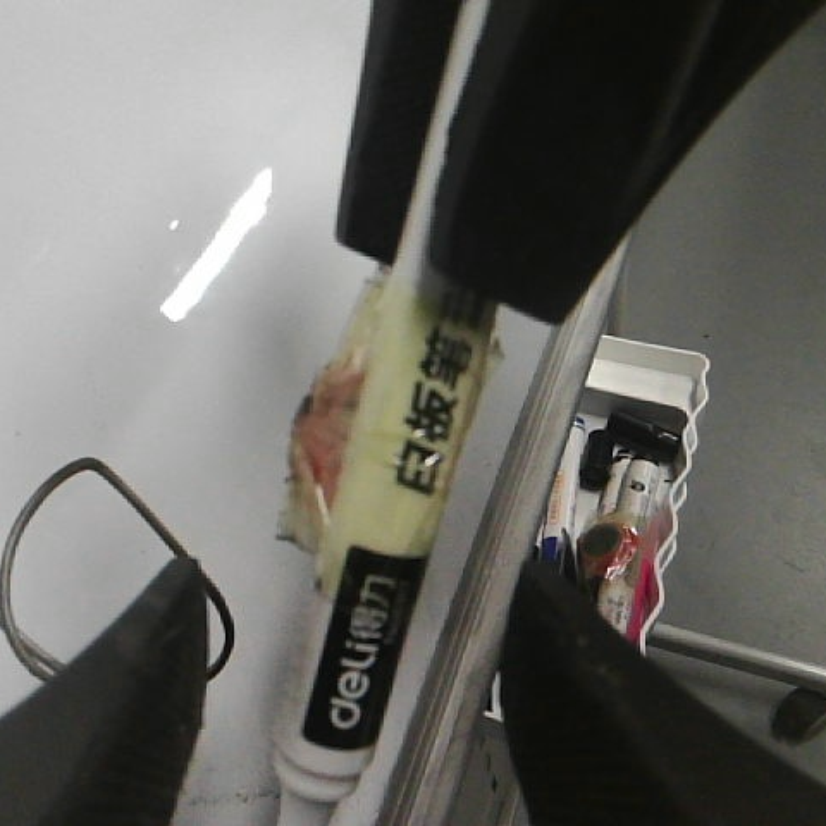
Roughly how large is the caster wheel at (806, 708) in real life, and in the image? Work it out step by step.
Physical span ≈ 7.1 cm
Edges: (789, 744), (816, 690)
Apparent span = √((816 − 789)² + (744 − 690)²) = 60 px
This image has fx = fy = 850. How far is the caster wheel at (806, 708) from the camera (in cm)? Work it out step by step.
Distance from the camera = focal length × physical span ÷ apparent span = 850 × 7.1 ÷ 60 = 100.6 cm
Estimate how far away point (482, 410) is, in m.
0.261
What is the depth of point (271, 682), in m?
0.191
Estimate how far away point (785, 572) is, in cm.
116.5
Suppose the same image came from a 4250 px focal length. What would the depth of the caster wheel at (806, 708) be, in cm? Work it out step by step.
Distance from the camera = focal length × physical span ÷ apparent span = 4250 × 7.1 ÷ 60 = 502.9 cm
